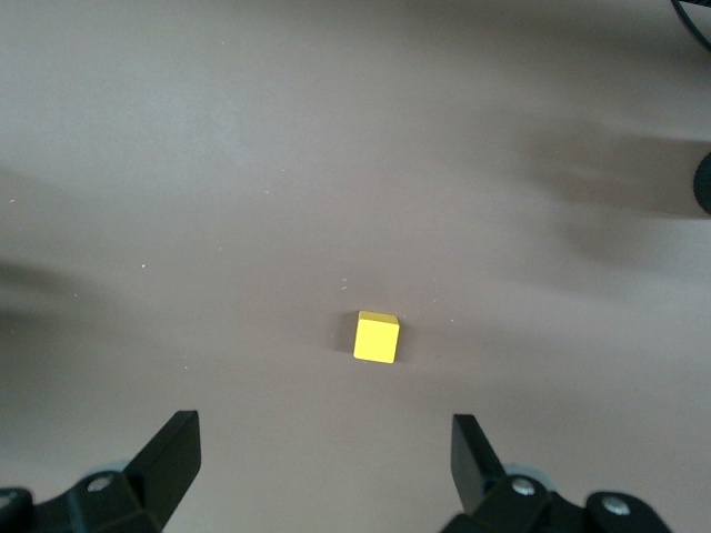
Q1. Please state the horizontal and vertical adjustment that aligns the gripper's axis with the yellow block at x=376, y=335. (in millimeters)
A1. 36 right; 63 down

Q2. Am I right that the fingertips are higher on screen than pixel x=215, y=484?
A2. yes

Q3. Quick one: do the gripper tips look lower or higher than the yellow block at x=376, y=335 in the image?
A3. lower

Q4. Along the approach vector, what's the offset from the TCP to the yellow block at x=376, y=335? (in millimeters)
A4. 350

